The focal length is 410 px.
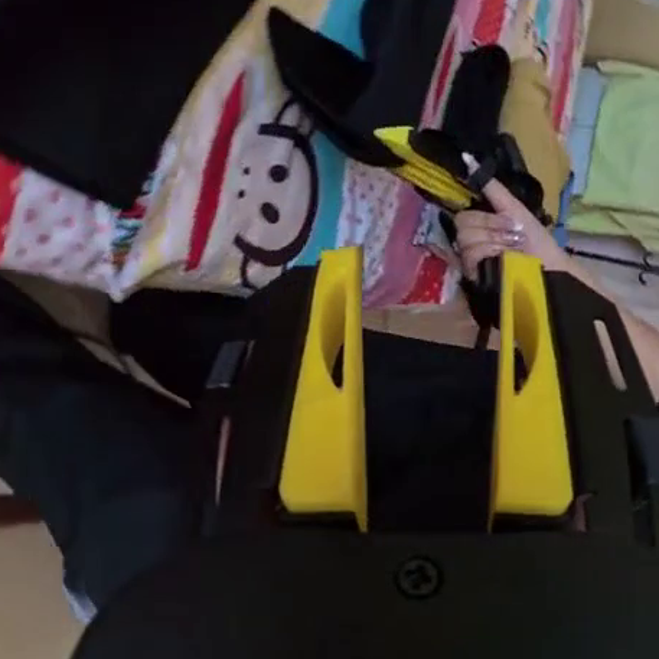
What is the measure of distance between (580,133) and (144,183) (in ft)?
6.547

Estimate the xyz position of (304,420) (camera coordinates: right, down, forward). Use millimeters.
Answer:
(-5, 18, 82)

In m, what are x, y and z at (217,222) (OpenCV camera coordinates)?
(-0.095, -0.084, 0.328)

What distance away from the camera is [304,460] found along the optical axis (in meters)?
0.076

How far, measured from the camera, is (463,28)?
1.601 feet

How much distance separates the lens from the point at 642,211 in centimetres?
146.2

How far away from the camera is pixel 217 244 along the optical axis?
1.102ft

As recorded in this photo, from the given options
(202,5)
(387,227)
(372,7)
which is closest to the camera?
(202,5)

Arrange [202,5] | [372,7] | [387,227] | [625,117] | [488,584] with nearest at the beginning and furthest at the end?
[488,584]
[202,5]
[372,7]
[387,227]
[625,117]

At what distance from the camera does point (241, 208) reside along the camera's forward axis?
0.339m

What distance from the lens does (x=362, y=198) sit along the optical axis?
17.32 inches

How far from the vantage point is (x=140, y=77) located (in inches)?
9.34

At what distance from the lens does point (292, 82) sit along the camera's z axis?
314mm

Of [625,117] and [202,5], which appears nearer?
[202,5]

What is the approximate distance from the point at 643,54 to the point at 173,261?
6.998 ft

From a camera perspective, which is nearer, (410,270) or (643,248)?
(410,270)

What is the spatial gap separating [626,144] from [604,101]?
0.246m

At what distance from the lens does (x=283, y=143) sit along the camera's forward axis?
1.130ft

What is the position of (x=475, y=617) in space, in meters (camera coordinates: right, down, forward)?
(0.016, 0.040, 0.046)

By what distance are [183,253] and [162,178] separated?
0.199 feet

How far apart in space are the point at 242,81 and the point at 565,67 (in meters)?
1.075

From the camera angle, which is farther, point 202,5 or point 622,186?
point 622,186
